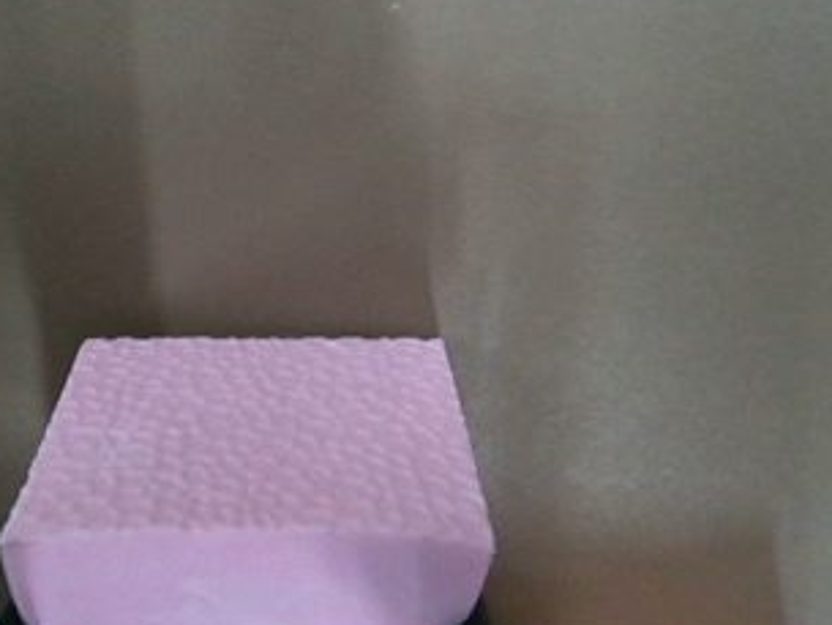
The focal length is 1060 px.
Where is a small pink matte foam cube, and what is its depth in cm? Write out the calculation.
Location: (244, 541)
Edge pixels: (20, 609), (467, 609)
Apparent size = 467 - 20 = 447 px
True size ≈ 5.8 cm
Depth = focal length * true size / apparent size = 1060 * 5.8 / 447 = 13.8 cm
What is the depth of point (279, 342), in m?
0.182
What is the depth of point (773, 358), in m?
0.178
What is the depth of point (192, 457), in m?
0.152
